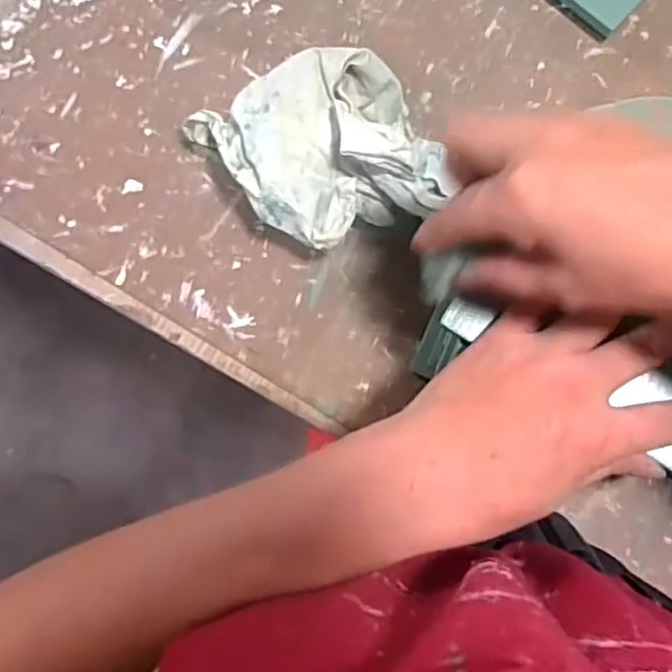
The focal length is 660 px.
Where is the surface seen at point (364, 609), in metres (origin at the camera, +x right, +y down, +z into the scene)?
(0.013, 0.093, 0.256)

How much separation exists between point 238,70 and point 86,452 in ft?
3.648

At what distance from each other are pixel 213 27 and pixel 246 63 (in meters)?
0.041

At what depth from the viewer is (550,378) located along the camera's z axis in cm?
28.2

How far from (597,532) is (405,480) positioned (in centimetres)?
22.2

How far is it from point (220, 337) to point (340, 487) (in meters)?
0.222

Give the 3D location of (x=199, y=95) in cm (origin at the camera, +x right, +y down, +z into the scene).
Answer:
(-10.2, -18.4, 49.7)

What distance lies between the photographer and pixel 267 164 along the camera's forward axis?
0.408 m

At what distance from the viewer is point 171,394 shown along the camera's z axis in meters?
1.428

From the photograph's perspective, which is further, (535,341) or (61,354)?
(61,354)

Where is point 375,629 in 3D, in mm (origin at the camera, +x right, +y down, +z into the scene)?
(16, 96, 245)

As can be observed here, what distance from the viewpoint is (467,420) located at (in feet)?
0.913

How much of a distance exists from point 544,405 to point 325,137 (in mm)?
223

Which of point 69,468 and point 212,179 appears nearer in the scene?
point 212,179

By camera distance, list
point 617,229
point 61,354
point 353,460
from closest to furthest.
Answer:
1. point 617,229
2. point 353,460
3. point 61,354

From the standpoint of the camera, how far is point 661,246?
206mm

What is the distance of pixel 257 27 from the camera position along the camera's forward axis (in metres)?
0.497

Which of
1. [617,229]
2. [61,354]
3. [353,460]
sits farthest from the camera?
[61,354]

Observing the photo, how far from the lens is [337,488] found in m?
0.278

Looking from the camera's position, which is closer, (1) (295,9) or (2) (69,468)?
(1) (295,9)

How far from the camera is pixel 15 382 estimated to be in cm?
147.2

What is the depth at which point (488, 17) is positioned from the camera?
1.561ft

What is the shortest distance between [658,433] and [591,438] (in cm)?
3.4
